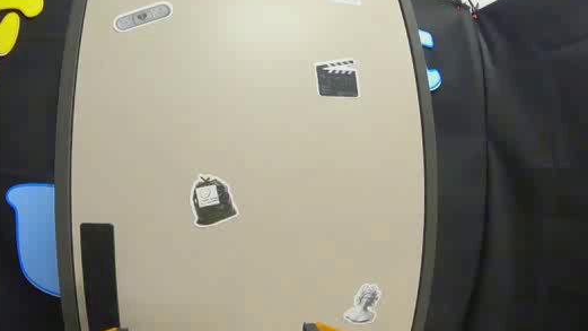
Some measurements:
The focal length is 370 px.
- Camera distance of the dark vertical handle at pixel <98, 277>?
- Approximately 284 mm
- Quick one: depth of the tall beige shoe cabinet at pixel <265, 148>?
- Approximately 335 mm
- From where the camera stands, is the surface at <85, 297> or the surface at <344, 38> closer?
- The surface at <85, 297>
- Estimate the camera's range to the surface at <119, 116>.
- Approximately 304 mm
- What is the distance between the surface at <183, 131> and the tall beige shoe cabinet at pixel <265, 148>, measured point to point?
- Approximately 76 mm
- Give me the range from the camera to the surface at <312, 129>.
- Approximately 347 mm
